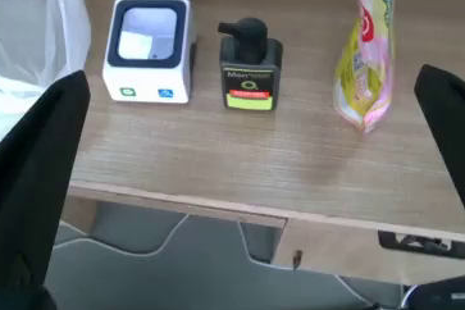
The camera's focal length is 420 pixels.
Which side edge of the image, right or left, would the white barcode scanner box @ <149, 51> reach first if pushed sideways along the shortest route out?
=> left
To centre the white barcode scanner box @ <149, 51>, which direction would be counterproductive to pan, left or right?
=> right
